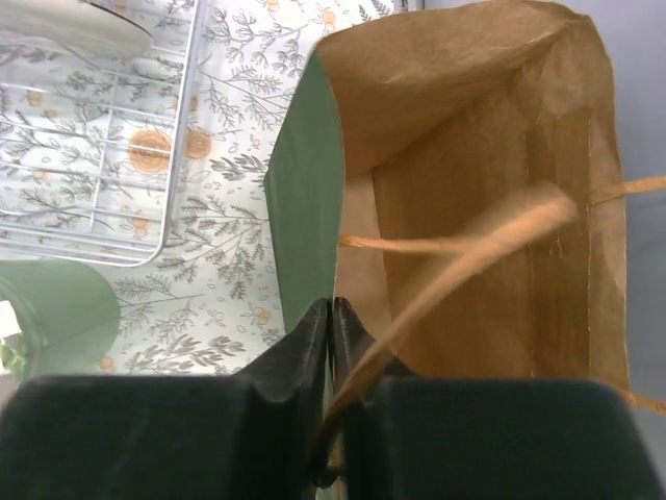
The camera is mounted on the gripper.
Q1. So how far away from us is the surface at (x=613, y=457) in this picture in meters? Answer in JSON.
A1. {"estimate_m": 0.03}

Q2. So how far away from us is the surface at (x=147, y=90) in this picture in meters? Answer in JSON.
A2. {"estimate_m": 0.38}

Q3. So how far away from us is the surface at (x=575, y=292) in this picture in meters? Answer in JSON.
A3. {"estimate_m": 0.17}

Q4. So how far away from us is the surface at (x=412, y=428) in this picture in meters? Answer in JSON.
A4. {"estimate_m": 0.03}

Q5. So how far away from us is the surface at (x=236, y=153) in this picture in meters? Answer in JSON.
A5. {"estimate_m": 0.39}

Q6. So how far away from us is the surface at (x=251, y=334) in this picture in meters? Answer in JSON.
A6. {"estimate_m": 0.39}

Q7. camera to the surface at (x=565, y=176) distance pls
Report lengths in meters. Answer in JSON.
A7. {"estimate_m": 0.17}

